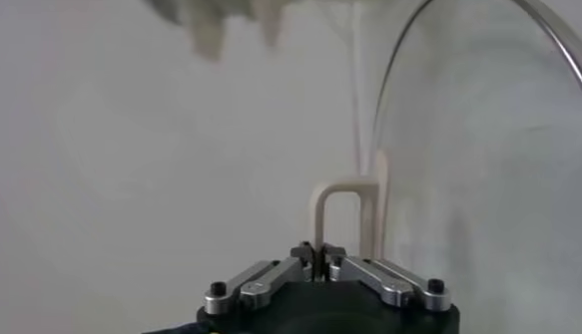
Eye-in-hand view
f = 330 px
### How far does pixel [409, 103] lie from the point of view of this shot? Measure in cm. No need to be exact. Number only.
30

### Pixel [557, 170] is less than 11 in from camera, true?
Yes.

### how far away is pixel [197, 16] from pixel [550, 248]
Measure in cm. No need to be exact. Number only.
28

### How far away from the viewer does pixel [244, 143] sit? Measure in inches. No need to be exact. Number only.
24

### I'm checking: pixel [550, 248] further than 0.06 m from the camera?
Yes.

